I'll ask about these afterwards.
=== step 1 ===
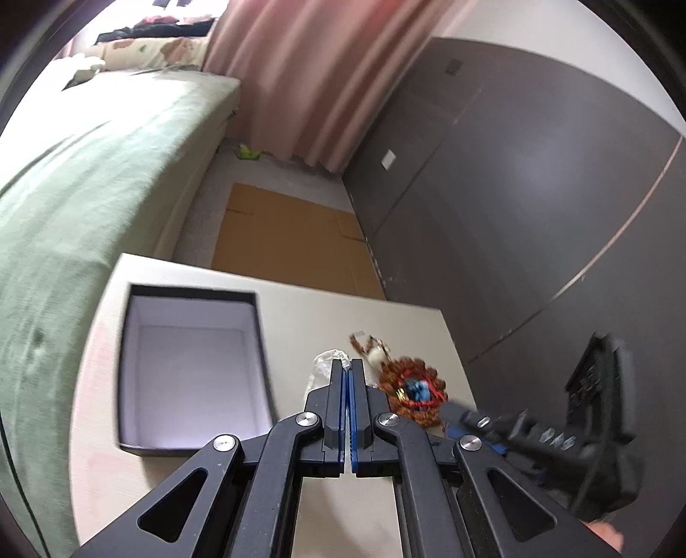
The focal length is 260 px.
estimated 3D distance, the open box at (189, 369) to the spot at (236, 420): 6 cm
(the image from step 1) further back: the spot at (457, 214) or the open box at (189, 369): the spot at (457, 214)
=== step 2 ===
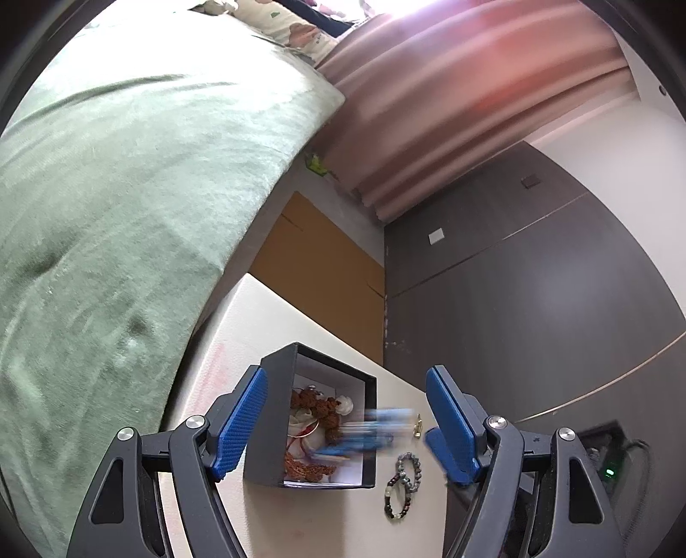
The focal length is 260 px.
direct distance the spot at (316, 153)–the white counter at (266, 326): 142 cm
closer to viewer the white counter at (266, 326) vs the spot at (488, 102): the white counter at (266, 326)
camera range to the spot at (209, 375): 19 cm
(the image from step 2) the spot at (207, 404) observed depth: 18 cm
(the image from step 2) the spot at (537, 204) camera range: 89 cm
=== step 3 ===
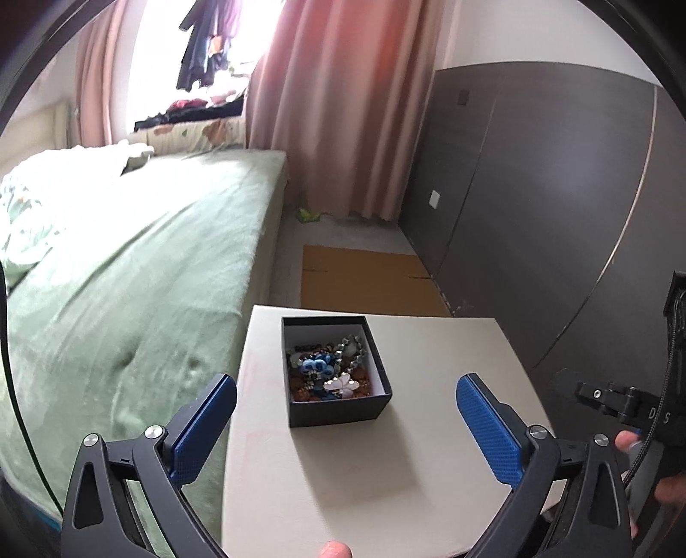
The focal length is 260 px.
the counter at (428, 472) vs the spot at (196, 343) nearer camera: the counter at (428, 472)
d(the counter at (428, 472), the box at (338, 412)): 12 cm
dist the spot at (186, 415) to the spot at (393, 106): 164 cm
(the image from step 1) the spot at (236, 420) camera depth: 17 cm
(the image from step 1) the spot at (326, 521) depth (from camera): 15 cm
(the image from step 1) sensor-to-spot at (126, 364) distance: 13 cm
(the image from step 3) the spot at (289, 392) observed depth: 24 cm
